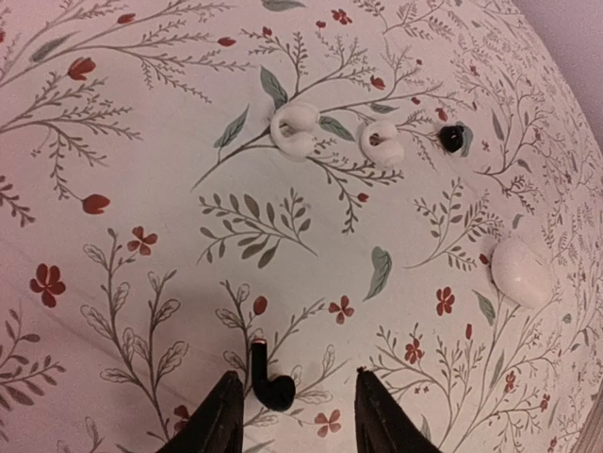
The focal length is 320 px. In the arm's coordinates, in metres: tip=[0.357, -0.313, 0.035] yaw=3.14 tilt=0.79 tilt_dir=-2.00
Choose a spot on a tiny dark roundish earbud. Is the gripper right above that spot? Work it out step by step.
Tiny dark roundish earbud: at (275, 394)
Spot straight below the gripper: (268, 366)
Error right in the image ≈ 0.002 m
Error up in the image ≈ -0.012 m
Image right, in the arm's axes = (cos(yaw), sin(yaw)) = (cos(3.14), sin(3.14)) = (-1.000, 0.002)
Image up, in the arm's axes = (-sin(yaw), cos(yaw)) = (-0.002, -1.000)
Move = error right × image right + error up × image up = 0.002 × (-1.000, 0.002) + (-0.012) × (-0.002, -1.000) = (-0.002, 0.012) m
Goal = tip + move = (0.357, -0.313) + (-0.002, 0.012) = (0.355, -0.301) m
Distance to move = √((-0.002)² + 0.012²) = 0.012 m
Lined up (within 0.02 m)? 0.012 < 0.02, so yes
